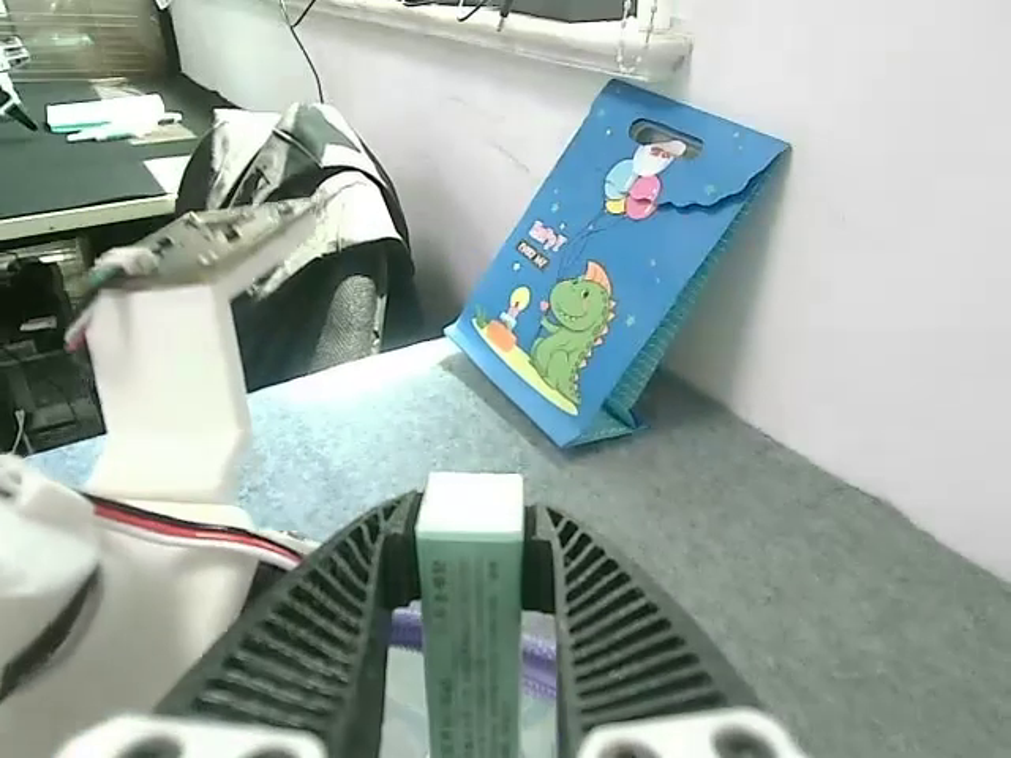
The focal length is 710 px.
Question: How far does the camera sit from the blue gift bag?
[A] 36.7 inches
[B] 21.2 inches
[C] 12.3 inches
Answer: B

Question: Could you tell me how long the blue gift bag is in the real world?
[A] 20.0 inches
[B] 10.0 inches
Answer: B

